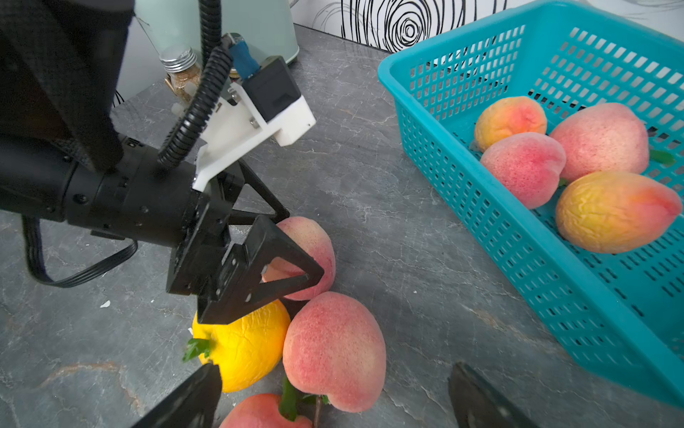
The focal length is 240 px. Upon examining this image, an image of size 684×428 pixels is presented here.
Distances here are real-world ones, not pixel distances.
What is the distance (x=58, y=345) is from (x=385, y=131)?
45.9 centimetres

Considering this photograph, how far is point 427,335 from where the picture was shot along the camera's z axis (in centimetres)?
22.2

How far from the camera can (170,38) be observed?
1.074ft

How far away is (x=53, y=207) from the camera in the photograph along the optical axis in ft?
0.394

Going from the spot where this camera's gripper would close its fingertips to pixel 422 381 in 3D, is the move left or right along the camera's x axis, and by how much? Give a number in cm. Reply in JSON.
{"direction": "right", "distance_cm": 7.5}

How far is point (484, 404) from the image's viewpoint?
70 mm

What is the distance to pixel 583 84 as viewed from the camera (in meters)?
0.289

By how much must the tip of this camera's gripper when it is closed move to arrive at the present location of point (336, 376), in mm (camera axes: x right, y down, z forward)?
(1, 48, 59)

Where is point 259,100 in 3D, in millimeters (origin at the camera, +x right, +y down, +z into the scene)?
(-47, -66, 149)

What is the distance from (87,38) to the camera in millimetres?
85

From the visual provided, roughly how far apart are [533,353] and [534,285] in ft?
0.198

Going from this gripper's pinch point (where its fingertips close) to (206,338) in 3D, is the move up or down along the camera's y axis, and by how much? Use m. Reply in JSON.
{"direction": "down", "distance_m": 0.036}

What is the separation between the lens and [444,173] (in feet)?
0.809

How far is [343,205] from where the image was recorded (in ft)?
0.997

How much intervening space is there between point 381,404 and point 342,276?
108 mm

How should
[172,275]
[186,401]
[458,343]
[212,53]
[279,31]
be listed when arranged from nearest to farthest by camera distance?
[186,401], [212,53], [172,275], [458,343], [279,31]

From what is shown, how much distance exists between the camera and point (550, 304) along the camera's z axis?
18.6 cm

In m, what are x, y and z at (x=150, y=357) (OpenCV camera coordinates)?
(-0.184, 0.134, 0.238)

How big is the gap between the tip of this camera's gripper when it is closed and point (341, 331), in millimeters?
76

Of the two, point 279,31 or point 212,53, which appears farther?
point 279,31

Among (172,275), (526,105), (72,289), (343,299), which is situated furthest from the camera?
(72,289)

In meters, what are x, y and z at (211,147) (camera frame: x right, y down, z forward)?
(-0.083, -0.041, 0.161)

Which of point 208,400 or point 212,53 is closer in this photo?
point 208,400

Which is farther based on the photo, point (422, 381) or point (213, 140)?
point (422, 381)

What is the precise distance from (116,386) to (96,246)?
0.175 metres

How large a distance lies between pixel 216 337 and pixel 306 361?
0.226 feet

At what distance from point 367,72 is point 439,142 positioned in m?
0.308
